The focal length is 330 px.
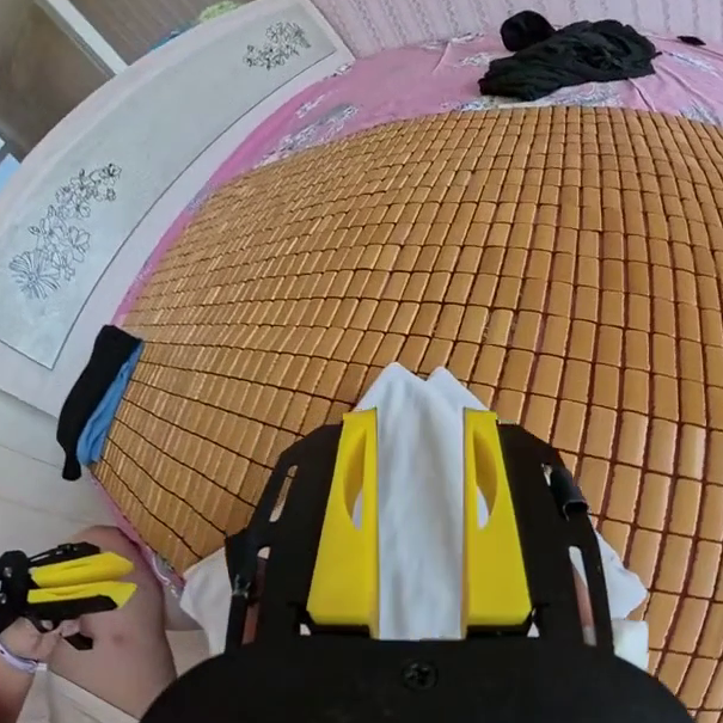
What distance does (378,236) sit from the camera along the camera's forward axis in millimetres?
444

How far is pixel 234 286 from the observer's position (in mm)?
572

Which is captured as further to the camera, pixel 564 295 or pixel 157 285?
pixel 157 285

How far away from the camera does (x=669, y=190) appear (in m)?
0.275

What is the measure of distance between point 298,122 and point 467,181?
941mm

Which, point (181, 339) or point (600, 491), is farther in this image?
point (181, 339)

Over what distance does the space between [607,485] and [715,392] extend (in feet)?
0.429

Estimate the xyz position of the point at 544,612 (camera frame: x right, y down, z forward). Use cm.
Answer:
(3.4, 4.8, 4.5)

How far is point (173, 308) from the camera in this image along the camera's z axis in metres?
0.671

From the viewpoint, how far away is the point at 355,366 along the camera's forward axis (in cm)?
34.5

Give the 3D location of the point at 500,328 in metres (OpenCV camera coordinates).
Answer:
(0.127, -0.034, 0.293)

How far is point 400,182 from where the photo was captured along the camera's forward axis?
0.496 metres

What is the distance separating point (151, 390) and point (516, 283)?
605 millimetres

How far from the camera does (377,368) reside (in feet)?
1.083

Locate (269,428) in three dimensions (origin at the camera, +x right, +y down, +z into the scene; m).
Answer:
(-0.103, 0.071, 0.360)

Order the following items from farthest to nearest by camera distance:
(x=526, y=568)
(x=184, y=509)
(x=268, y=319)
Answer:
(x=268, y=319) → (x=184, y=509) → (x=526, y=568)

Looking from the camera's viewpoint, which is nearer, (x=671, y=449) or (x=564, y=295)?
(x=671, y=449)

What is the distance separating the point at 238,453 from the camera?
36.6 centimetres

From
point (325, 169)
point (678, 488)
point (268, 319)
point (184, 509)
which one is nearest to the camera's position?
point (678, 488)

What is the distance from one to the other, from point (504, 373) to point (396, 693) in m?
0.267

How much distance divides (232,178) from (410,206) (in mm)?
807

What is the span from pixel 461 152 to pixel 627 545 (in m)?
0.575

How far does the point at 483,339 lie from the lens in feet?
0.977
